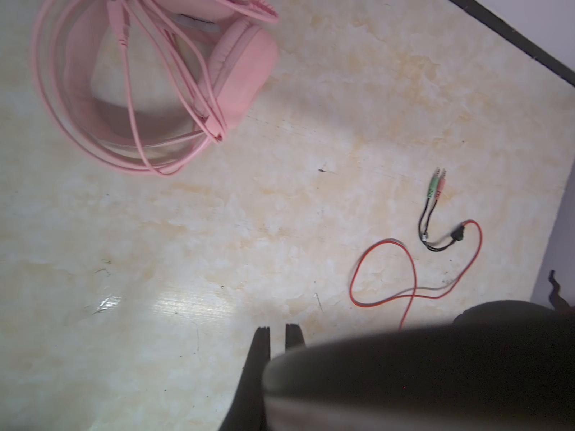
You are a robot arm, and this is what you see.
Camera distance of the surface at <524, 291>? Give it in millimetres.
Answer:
~562 mm
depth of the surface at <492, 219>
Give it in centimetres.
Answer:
~49.1 cm
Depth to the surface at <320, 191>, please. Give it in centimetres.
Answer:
~35.7 cm
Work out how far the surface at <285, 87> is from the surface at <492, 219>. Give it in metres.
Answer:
~0.466 m
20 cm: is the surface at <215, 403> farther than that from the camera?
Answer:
yep
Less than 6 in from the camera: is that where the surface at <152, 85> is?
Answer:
nope
